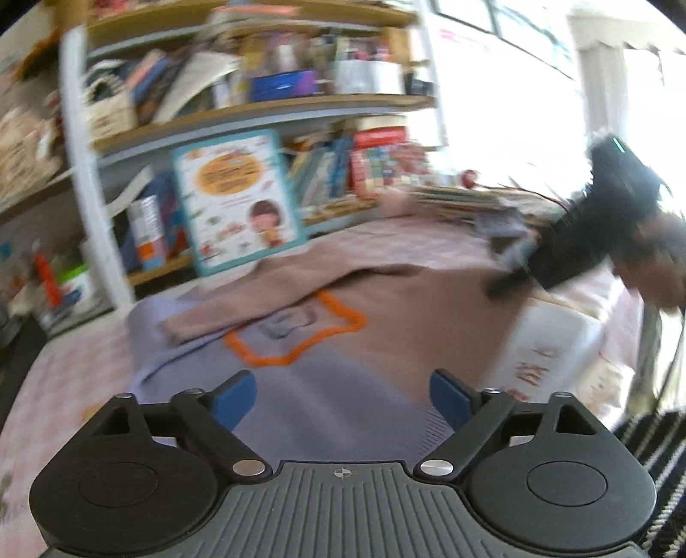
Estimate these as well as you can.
which nearer the point at x=316, y=451 vs the sweater located at x=326, y=369 - the point at x=316, y=451
the point at x=369, y=394 to the sweater located at x=326, y=369 straight line - 2 inches
depth of the point at x=369, y=394 - 9 inches
